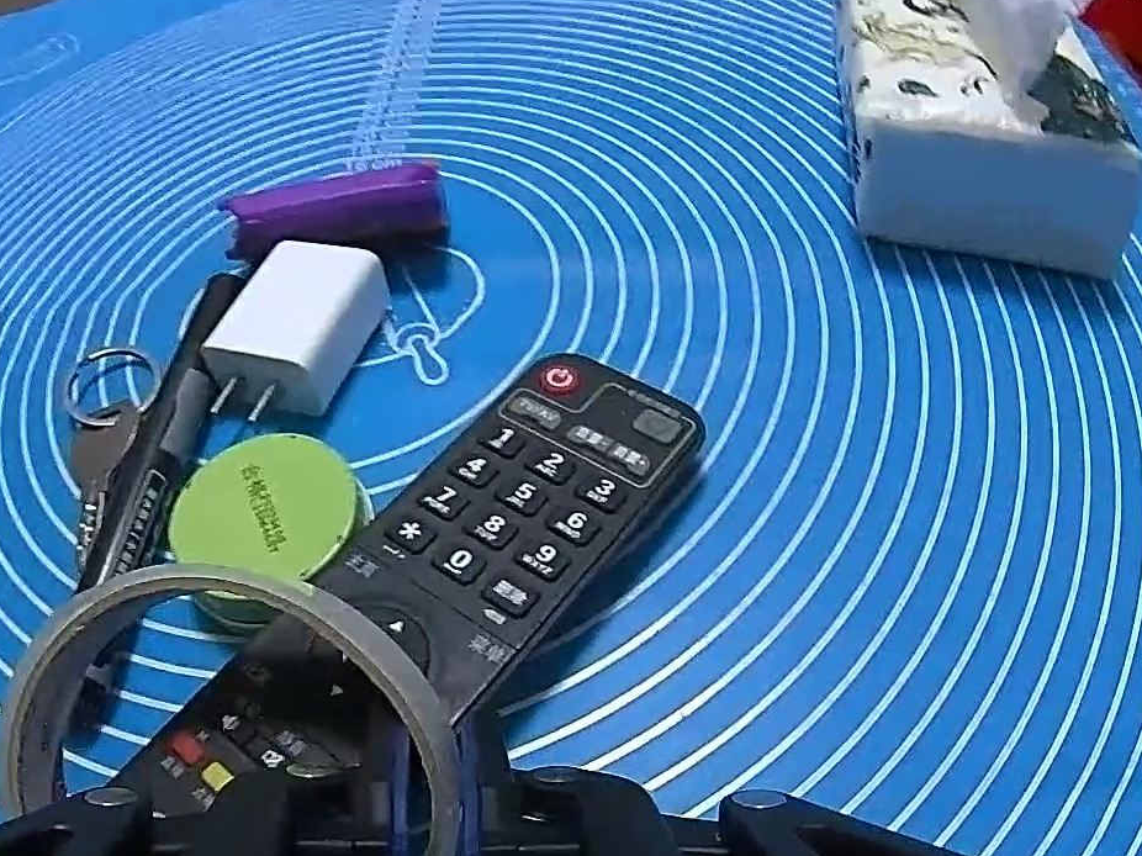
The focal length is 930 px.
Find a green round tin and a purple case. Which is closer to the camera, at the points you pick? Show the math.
Green round tin: pixel (264, 513), depth ≈ 21.3 cm
Purple case: pixel (338, 212), depth ≈ 26.4 cm
Depths: 21.3 < 26.4
Closer: green round tin
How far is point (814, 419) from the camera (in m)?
0.224
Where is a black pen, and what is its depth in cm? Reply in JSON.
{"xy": [184, 396], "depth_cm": 25.0}
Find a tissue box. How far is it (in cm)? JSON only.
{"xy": [985, 139], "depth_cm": 21.1}
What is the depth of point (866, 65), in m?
0.235
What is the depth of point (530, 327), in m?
0.259
